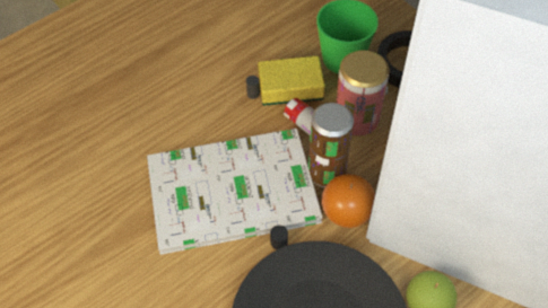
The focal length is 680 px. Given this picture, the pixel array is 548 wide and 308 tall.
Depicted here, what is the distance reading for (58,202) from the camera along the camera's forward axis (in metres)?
0.95

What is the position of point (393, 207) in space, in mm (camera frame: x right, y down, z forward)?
(141, 62, 814)

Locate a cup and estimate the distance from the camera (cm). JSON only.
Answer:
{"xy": [345, 28], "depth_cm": 107.3}

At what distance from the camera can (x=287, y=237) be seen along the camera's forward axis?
889mm

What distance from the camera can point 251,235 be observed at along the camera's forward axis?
91.6cm

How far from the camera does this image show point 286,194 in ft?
3.07

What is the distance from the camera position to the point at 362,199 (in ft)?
2.88

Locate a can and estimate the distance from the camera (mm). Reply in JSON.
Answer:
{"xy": [329, 142], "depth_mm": 857}

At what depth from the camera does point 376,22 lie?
1.01m

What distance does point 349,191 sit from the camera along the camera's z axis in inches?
34.56

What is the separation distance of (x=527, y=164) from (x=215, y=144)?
464 millimetres

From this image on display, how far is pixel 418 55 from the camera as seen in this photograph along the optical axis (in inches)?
23.41

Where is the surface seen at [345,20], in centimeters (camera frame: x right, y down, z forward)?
(11.2, -21.0, 106.2)
